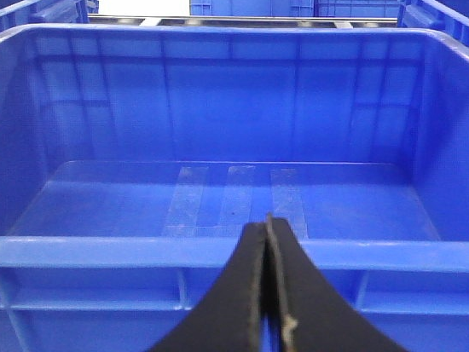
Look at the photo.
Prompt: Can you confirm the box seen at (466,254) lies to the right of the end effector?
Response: Yes

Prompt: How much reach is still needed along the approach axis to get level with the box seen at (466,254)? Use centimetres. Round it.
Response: 3 centimeters

